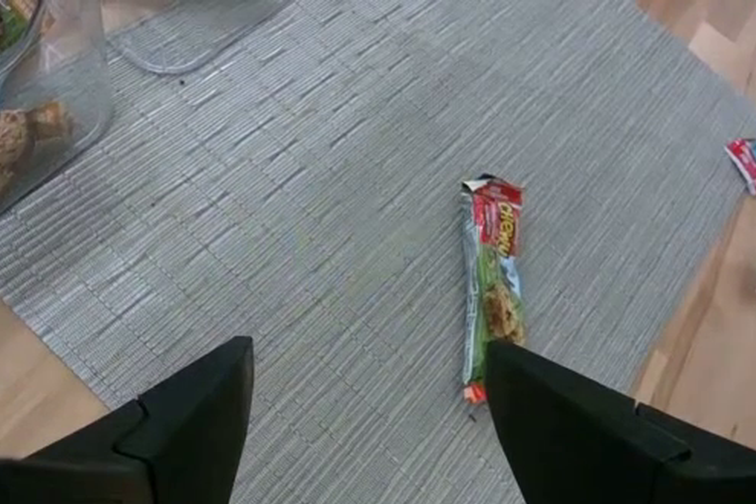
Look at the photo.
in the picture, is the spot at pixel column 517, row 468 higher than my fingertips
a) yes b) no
b
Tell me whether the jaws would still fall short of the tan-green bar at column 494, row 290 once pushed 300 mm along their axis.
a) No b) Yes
a
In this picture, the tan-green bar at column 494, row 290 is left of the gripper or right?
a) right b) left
a
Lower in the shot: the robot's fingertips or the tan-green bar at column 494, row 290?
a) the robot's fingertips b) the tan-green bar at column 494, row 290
a
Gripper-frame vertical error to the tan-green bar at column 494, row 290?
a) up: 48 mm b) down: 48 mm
b
